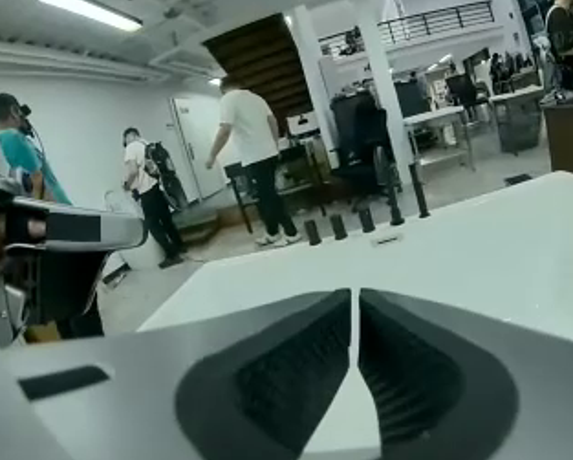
Q1. Is the distance from the camera to the point at (259, 290) smaller than the distance from the camera to the point at (149, 19)?
A. Yes
B. No
A1. A

Q2. Taking depth into account, what's the distance between the point at (211, 284) and the point at (259, 290)?
A. 6.0 feet
B. 3.0 feet
C. 0.8 feet
D. 1.5 feet
A2. C

Q3. What distance is the point at (151, 74) from the camera at?
A. 6.8 feet
B. 3.6 feet
C. 12.8 feet
D. 1.9 feet
A3. C

Q4. Looking at this photo, what's the depth of the point at (257, 37)?
A. 6.2 feet
B. 23.4 feet
C. 12.0 feet
D. 45.6 feet
A4. C

Q5. What's the distance between the point at (149, 19) and the point at (222, 230)?
A. 5.0 feet
B. 9.8 feet
A5. B

Q6. From where this photo was taken, how far away is the point at (434, 230)?
A. 2.8 feet
B. 3.9 feet
A6. A

